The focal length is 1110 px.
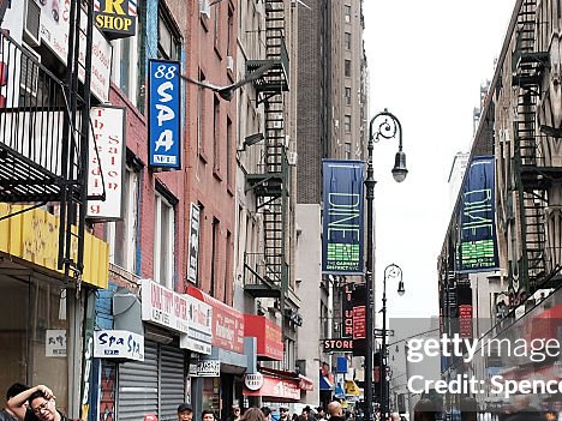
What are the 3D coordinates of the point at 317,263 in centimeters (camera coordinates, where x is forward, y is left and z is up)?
(7730, -254, -368)

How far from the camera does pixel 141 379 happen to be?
918 inches

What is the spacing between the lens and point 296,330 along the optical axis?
6790cm

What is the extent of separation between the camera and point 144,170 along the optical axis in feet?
75.8

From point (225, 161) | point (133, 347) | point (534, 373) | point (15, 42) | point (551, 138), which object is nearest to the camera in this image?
point (534, 373)

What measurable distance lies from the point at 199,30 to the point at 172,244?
20.2ft

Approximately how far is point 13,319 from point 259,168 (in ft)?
92.0

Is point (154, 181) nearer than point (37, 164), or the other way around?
point (37, 164)

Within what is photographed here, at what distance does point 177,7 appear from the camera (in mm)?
26510

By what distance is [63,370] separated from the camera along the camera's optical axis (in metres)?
18.4

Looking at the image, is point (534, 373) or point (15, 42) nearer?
point (534, 373)

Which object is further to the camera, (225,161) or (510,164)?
(225,161)

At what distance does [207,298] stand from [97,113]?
1250 centimetres

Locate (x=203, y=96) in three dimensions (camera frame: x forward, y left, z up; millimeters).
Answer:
(29767, 2077, 3053)

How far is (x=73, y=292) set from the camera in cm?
1844

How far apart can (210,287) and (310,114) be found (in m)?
48.3

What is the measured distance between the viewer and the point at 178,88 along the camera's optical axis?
23445mm

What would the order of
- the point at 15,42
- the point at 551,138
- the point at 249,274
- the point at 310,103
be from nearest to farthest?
the point at 551,138
the point at 15,42
the point at 249,274
the point at 310,103

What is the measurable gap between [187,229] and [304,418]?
17.8ft

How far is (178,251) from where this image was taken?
26.8m

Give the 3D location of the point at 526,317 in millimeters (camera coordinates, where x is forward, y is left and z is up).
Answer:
(7449, -1645, -717)

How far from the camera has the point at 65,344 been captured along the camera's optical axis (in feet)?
59.1

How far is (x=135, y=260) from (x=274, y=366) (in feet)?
89.3
